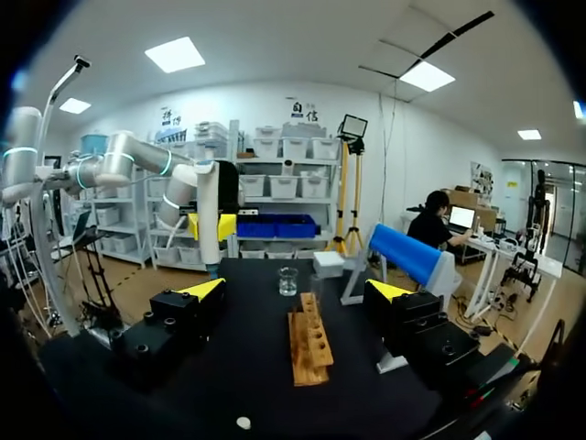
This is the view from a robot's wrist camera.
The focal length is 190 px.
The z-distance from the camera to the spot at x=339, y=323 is 0.47 meters.
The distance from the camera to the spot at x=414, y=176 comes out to 2.67 meters.
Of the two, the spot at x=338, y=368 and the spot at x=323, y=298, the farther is the spot at x=323, y=298.
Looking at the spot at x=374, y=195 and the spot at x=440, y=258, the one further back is the spot at x=374, y=195.
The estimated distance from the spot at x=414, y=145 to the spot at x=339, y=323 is 3.13 meters.
